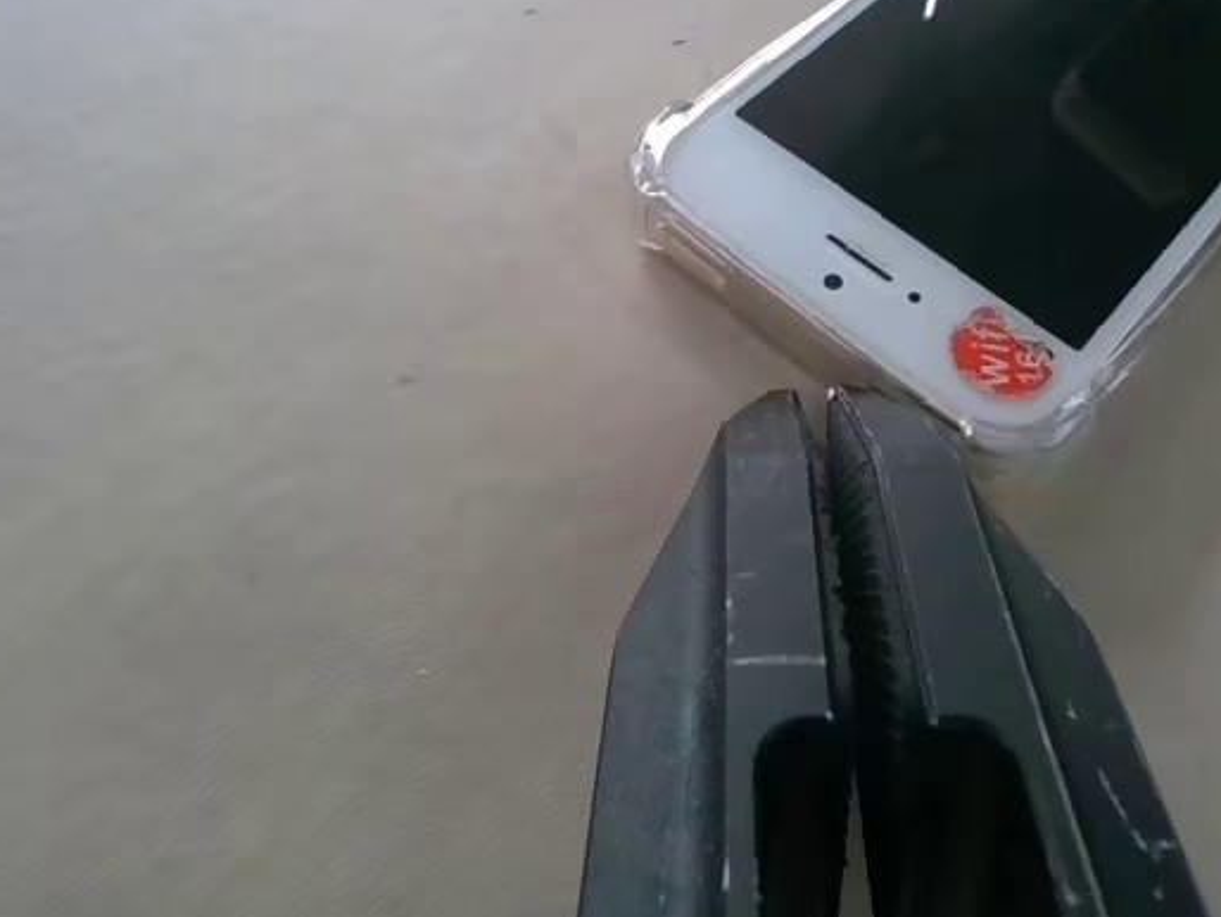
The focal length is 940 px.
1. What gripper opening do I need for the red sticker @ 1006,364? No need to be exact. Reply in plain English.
The true width of the red sticker @ 1006,364 is 10 millimeters.
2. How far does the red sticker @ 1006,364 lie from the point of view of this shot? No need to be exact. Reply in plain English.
The red sticker @ 1006,364 sits 99 millimeters from the camera.
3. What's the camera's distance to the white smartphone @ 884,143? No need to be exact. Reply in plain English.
The distance from the camera to the white smartphone @ 884,143 is 113 millimeters.
